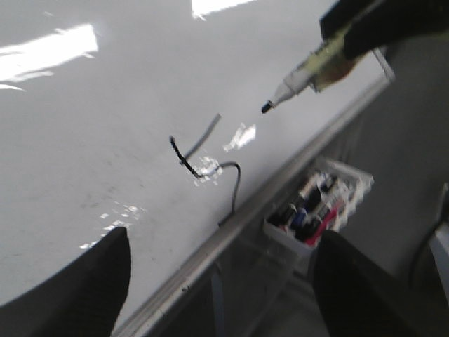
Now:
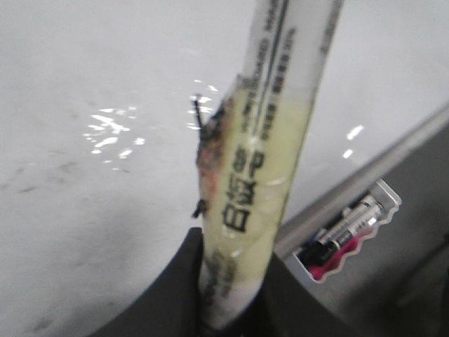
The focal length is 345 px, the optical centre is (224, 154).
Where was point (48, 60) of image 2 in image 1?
[87, 138]
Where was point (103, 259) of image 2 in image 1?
[146, 235]
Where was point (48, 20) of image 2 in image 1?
[82, 119]
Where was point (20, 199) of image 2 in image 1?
[94, 210]
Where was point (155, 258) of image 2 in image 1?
[175, 230]
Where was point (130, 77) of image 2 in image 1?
[129, 135]
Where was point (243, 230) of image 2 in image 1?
moved
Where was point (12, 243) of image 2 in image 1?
[96, 233]
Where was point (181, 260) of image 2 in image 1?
on the gripper
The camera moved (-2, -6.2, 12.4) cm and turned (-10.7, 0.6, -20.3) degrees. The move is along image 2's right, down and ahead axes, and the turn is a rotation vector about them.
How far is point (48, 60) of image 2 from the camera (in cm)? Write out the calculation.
Match in image 1: (87, 138)
Lens distortion: small
With the camera's turn undone = (87, 138) rotated by (10.7, -0.6, 20.3) degrees = (104, 23)
Disparity in x = 104 − 48 = 56 px
Pixels from centre = 104 − 224 = -120 px
Depth = (focal length × move right − pixels from centre × move ahead) ÷ disparity = (345 × (-2) − (-120) × 12.4) ÷ 56 = (-690 − (-1488)) ÷ 56 = 798 ÷ 56 = 14.2 cm
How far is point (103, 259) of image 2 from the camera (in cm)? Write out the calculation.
Match in image 1: (146, 235)
Lens distortion: small
With the camera's turn undone = (146, 235) rotated by (10.7, -0.6, 20.3) degrees = (132, 139)
Disparity in y = 139 − 259 = -120 px
Pixels from centre = 139 − 154 = -15 px
Depth = (focal length × move down − pixels from centre × move ahead) ÷ disparity = (345 × (-6.2) − (-15) × 12.4) ÷ (-120) = (-2139 − (-186)) ÷ (-120) = -1953 ÷ (-120) = 16.3 cm
